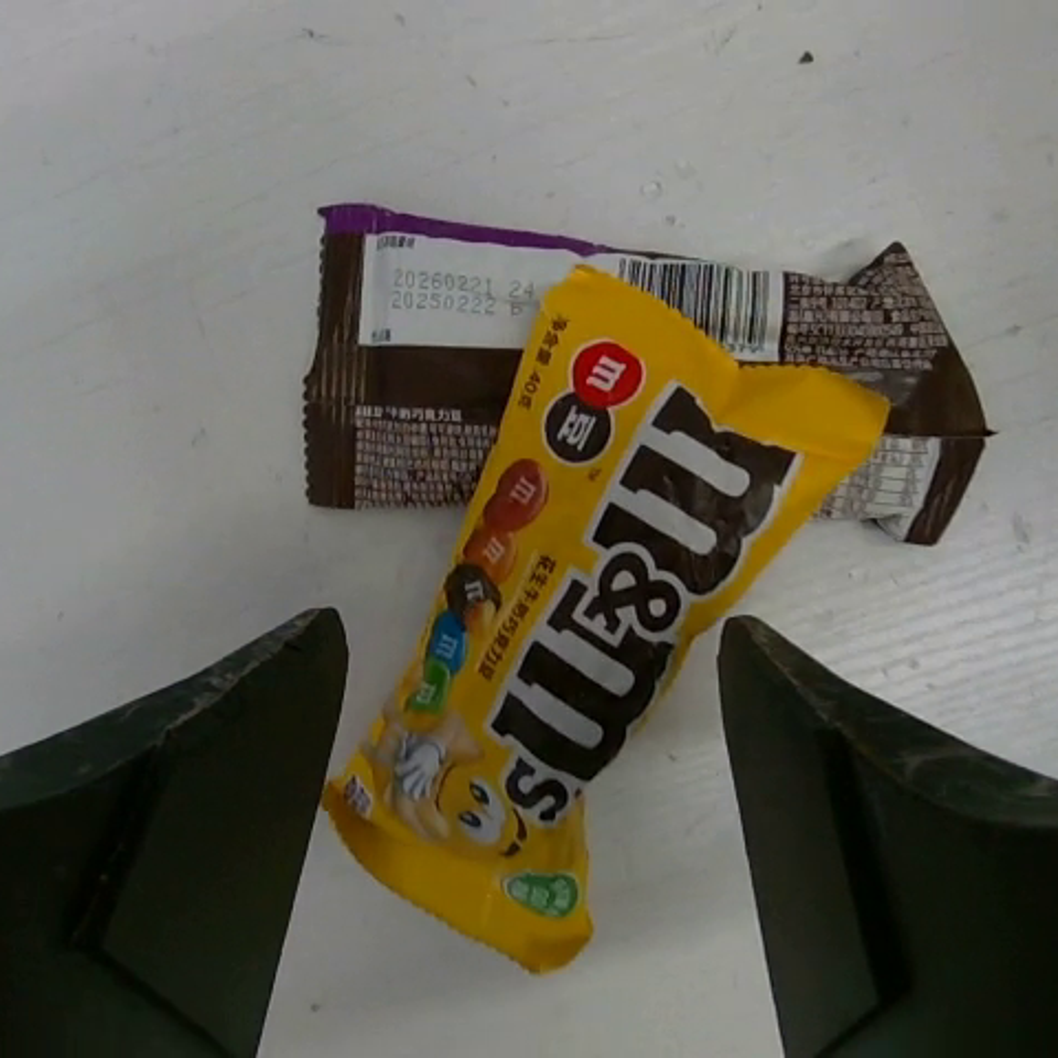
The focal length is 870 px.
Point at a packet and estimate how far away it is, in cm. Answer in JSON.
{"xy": [651, 472], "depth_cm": 14.7}
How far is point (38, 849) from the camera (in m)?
0.064
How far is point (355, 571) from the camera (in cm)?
19.0
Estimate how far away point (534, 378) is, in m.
0.157
